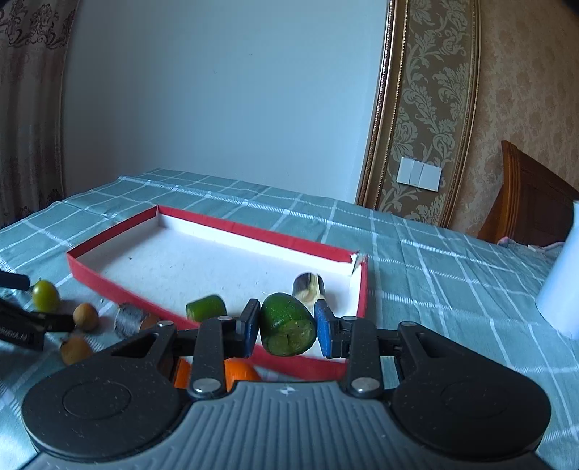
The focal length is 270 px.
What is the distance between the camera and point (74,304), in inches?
roughly 8.5 inches
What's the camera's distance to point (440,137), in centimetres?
roughly 78.7 centimetres
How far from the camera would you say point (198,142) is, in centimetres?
roughly 87.0 centimetres
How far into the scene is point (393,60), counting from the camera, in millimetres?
roughly 676 millimetres
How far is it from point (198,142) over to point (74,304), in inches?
roughly 30.6 inches
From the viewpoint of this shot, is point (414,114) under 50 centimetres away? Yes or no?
no
